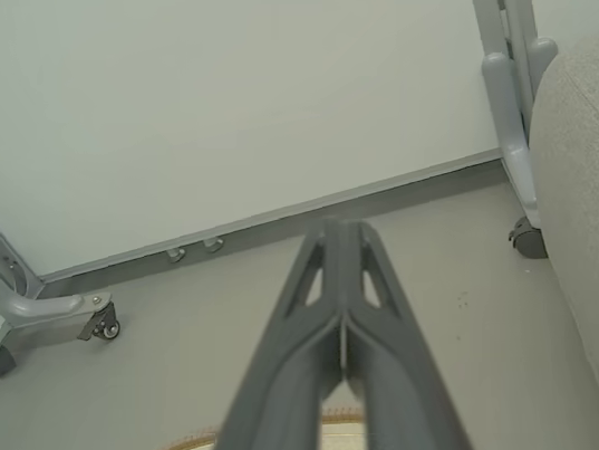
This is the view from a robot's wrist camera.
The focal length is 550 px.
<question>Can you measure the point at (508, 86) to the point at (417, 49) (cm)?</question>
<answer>14.7 centimeters</answer>
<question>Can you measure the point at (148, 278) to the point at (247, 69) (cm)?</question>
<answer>50.7 centimeters</answer>
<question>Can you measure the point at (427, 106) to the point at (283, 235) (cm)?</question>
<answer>37.7 centimeters</answer>
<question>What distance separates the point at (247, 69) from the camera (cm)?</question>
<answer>83.6 centimeters</answer>
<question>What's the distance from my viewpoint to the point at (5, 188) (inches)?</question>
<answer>40.0 inches</answer>
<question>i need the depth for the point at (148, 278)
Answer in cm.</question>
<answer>112.9 centimeters</answer>
